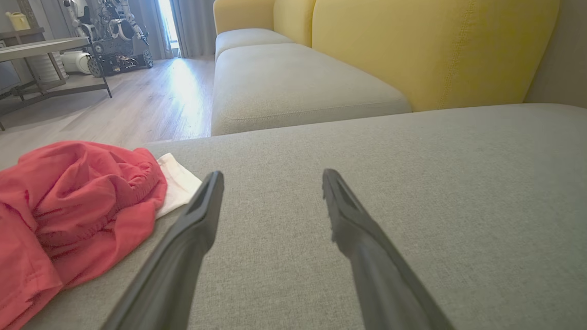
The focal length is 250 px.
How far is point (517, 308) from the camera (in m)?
0.18
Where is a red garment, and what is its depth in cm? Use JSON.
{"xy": [51, 221], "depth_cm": 20.6}
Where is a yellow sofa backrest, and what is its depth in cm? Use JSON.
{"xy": [438, 23], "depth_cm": 61.8}
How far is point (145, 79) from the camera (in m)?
2.46
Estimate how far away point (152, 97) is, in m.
1.94
